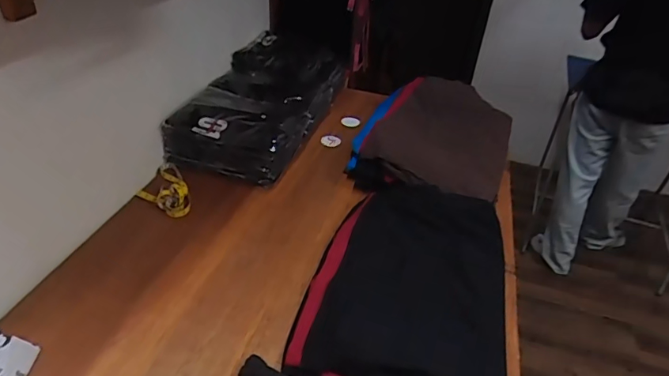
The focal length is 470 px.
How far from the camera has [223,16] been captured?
4.659ft

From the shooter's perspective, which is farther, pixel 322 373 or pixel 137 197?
pixel 137 197

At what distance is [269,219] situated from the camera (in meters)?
1.111

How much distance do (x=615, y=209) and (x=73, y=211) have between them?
2.237 meters

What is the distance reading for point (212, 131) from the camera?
1.172 metres

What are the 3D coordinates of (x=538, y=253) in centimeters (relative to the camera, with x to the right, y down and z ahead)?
(99.2, 32.2, 230.0)

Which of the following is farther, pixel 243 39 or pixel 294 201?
pixel 243 39

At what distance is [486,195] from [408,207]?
40.2 cm

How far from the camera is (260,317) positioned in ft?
2.906

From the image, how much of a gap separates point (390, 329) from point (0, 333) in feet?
2.201

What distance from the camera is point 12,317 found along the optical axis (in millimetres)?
813

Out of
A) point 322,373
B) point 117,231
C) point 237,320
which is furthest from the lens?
point 117,231

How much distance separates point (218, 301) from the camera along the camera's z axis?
2.996ft

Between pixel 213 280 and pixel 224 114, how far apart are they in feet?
1.498

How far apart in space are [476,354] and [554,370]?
1.161 meters

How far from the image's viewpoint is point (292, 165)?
1281 mm

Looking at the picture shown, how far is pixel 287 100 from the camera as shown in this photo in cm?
132.7

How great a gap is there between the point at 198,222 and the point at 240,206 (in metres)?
0.104

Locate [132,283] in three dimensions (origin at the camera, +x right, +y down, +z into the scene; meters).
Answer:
(-0.392, 0.186, 0.916)

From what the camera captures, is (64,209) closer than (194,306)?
No

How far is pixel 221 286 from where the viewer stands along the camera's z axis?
3.087 ft

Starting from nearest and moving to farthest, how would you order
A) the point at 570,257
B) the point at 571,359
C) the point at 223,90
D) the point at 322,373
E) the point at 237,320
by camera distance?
the point at 322,373
the point at 237,320
the point at 223,90
the point at 571,359
the point at 570,257

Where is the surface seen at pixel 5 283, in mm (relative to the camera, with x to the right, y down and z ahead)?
(-693, 202, 993)
